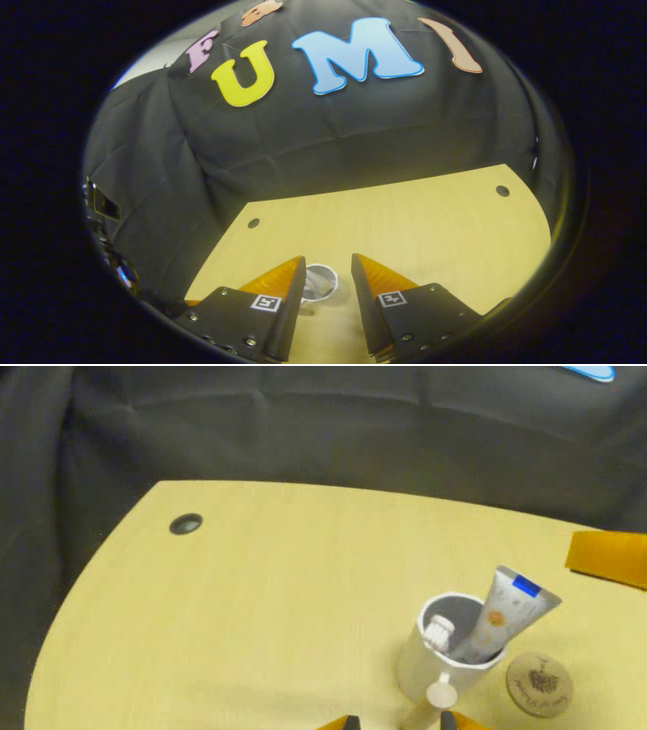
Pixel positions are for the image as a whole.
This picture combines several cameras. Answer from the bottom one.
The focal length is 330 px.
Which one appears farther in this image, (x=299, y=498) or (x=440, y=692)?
(x=299, y=498)

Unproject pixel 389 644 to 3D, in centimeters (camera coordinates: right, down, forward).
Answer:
(7.2, 12.3, 33.9)

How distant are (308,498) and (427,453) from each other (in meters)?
0.246

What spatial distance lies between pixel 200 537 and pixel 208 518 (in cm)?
5.7

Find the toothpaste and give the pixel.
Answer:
(501,616)

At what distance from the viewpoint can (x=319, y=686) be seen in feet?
0.965

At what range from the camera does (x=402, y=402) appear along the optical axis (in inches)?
20.31

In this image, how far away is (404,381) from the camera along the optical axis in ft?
1.604

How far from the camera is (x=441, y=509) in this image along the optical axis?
57.9 centimetres

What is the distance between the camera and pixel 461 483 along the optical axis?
596 millimetres

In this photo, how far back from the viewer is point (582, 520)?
57.8 centimetres

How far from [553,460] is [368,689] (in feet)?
2.000

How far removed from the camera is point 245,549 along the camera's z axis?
18.59 inches

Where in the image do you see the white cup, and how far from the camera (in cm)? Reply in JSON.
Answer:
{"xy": [424, 666], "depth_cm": 24.2}

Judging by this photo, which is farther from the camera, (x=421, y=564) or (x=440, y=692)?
(x=421, y=564)

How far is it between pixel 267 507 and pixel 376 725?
17.17 inches

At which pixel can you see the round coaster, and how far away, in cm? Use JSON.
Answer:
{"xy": [539, 684], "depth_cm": 27.9}

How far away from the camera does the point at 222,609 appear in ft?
1.241

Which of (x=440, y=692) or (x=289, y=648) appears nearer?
(x=440, y=692)

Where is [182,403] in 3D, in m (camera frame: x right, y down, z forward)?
(-0.311, -0.343, 0.561)
